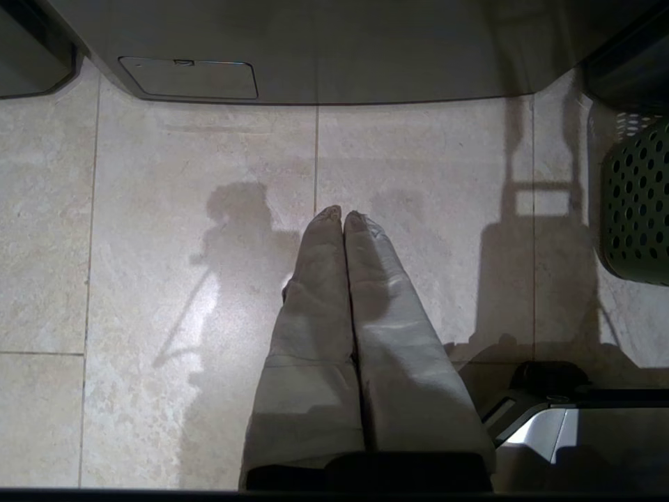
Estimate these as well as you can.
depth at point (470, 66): 59 cm.
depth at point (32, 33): 54 cm.
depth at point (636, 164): 63 cm.
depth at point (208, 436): 66 cm.
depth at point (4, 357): 64 cm.
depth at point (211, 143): 68 cm.
